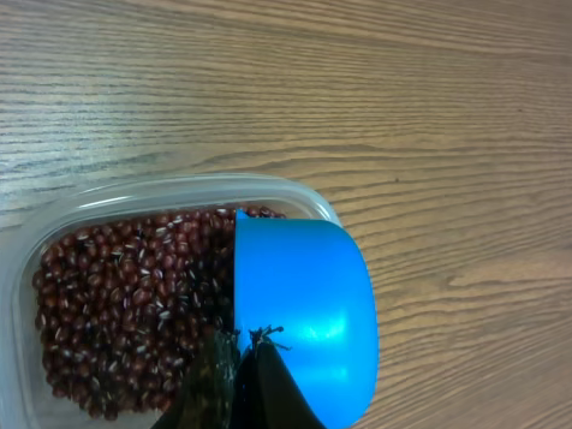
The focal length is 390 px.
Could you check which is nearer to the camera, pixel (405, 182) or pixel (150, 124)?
Pixel (150, 124), I think.

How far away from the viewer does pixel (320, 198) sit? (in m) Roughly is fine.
Maybe 0.19 m.

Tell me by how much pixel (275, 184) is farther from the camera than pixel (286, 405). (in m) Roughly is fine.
0.12 m more distance.

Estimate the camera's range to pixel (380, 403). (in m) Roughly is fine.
Roughly 0.31 m from the viewpoint.

